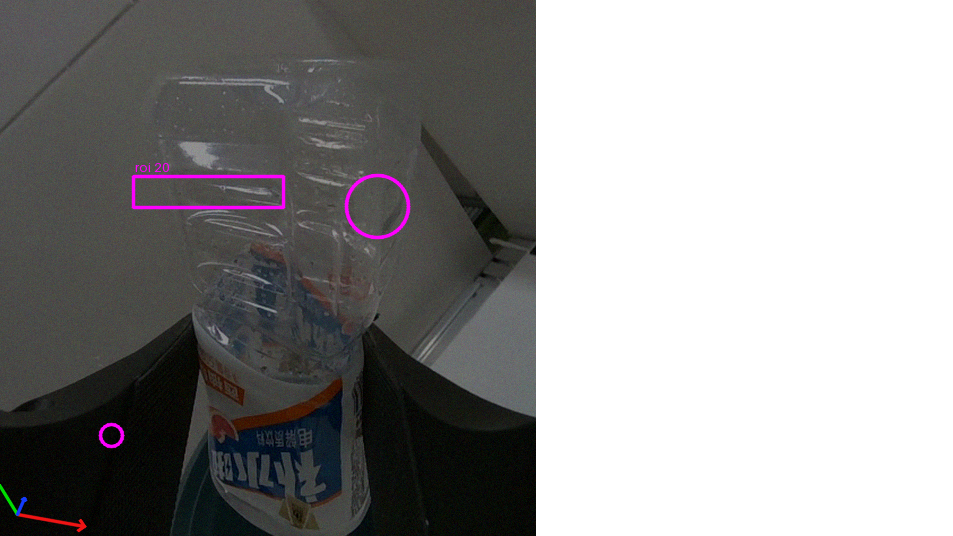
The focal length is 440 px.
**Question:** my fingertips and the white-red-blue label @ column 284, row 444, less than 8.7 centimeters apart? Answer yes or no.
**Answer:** Yes.

